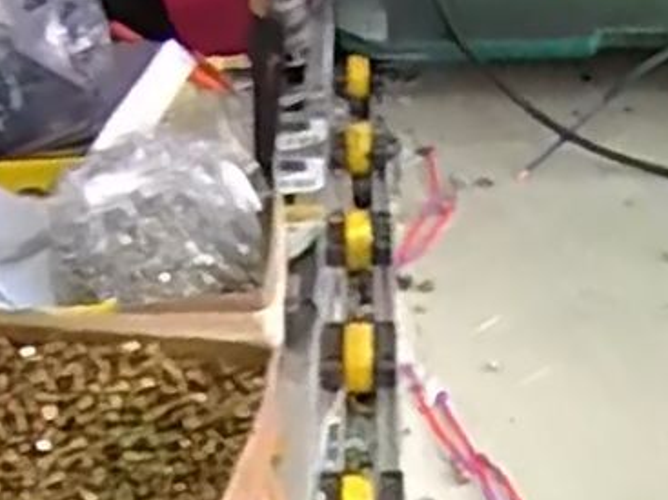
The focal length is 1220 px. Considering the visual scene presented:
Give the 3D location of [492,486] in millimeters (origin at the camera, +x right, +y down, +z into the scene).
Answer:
(103, 153, 797)

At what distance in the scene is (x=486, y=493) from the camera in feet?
2.593

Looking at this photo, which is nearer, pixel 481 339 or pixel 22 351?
pixel 22 351

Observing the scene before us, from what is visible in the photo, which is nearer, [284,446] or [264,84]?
[284,446]

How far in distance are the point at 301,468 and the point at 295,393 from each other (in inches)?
2.24

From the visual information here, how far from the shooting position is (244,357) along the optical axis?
0.701 m

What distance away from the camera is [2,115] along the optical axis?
88.9cm

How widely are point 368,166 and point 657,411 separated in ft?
1.195

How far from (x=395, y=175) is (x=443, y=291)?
0.160 m

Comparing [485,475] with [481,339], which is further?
[481,339]

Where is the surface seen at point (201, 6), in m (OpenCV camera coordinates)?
(-0.169, -0.314, 1.586)

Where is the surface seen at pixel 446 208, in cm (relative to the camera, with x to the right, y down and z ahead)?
(10.0, -3.7, 108.2)

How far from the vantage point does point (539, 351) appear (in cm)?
90.3

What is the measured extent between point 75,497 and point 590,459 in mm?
336

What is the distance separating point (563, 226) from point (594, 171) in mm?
87

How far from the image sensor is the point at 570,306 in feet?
3.106

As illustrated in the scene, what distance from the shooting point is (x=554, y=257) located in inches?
40.02

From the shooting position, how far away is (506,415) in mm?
853

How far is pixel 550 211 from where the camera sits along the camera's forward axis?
3.525ft

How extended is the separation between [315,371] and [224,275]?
3.40 inches

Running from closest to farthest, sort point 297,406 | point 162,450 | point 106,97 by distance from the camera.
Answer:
1. point 162,450
2. point 297,406
3. point 106,97

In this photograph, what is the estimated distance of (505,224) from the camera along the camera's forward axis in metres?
1.068

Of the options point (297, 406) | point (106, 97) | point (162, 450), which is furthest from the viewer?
point (106, 97)
